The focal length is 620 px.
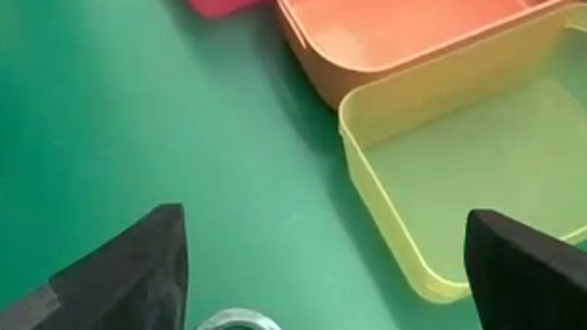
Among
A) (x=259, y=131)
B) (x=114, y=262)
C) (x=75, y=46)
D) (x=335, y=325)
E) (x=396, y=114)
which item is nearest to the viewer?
(x=114, y=262)

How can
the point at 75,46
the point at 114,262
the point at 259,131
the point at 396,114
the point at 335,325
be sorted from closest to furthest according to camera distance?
the point at 114,262, the point at 335,325, the point at 396,114, the point at 259,131, the point at 75,46

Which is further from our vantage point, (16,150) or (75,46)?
(75,46)

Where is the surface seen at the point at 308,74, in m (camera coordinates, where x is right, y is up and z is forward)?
(0.010, 0.065, 0.441)

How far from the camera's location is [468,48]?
36.8 cm

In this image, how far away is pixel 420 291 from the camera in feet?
1.181

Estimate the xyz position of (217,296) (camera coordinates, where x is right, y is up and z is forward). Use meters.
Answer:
(-0.045, -0.078, 0.373)

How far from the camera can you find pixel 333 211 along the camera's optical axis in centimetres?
39.7

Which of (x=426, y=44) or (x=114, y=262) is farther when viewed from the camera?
(x=426, y=44)

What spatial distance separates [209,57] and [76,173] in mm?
127

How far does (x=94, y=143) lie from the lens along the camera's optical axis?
0.424 m

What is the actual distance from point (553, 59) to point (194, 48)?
253mm

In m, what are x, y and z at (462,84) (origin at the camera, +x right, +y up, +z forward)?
(0.107, 0.052, 0.397)

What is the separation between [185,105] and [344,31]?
0.130 m

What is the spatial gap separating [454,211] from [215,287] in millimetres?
153

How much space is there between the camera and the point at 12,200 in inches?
15.97

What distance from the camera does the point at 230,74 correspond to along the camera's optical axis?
0.449 m

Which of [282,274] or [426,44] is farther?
[426,44]

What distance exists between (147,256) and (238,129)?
1.130 feet

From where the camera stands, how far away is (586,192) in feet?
1.282

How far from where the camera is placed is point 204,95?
441 millimetres

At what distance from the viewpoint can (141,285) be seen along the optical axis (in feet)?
0.263

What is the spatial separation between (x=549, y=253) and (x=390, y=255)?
29.8cm
